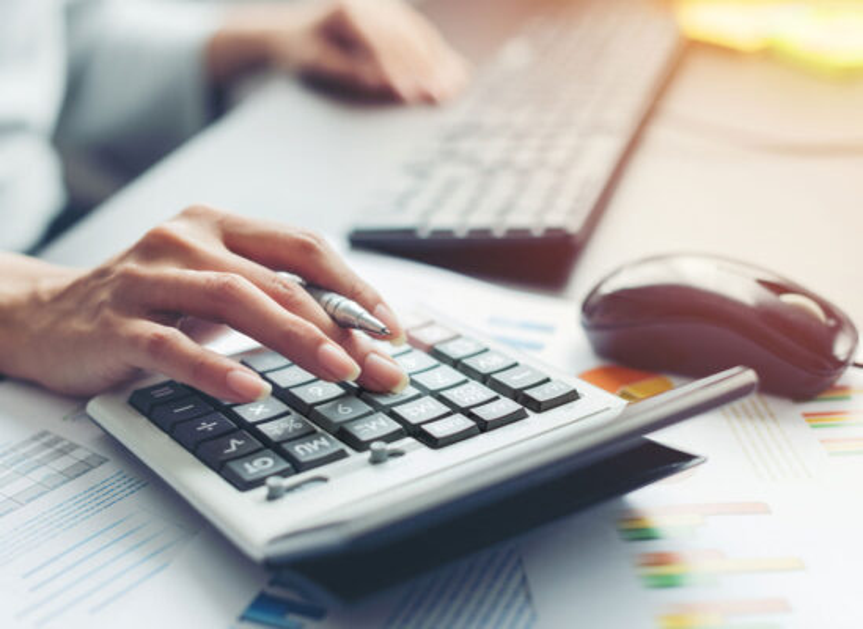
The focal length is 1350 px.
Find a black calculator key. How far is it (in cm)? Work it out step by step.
Position in the image: (255, 469)
Endpoints: (222, 475), (288, 463)
Apparent size = sqrt((288 - 222)^2 + (475 - 463)^2) = 67 px
True size: about 2.0 cm
Distance from the camera = focal length * true size / apparent size = 1350 * 2.0 / 67 = 40.3 cm
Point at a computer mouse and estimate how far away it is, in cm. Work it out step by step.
Position in the image: (720, 324)
Endpoints: (585, 299), (855, 346)
Apparent size = sqrt((855 - 585)^2 + (346 - 299)^2) = 274 px
True size: about 9.7 cm
Distance from the camera = focal length * true size / apparent size = 1350 * 9.7 / 274 = 47.8 cm
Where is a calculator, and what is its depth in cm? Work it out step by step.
Position in the image: (381, 442)
Endpoints: (126, 447), (753, 386)
Apparent size = sqrt((753 - 126)^2 + (447 - 386)^2) = 630 px
True size: about 19.2 cm
Distance from the camera = focal length * true size / apparent size = 1350 * 19.2 / 630 = 41.1 cm
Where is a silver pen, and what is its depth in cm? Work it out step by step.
Position in the image: (341, 308)
Endpoints: (279, 272), (387, 335)
Apparent size = sqrt((387 - 279)^2 + (335 - 272)^2) = 125 px
True size: about 4.3 cm
Distance from the camera = focal length * true size / apparent size = 1350 * 4.3 / 125 = 46.4 cm
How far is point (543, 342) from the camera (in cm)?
51.3
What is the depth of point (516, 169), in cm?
62.1
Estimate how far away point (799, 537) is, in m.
0.408
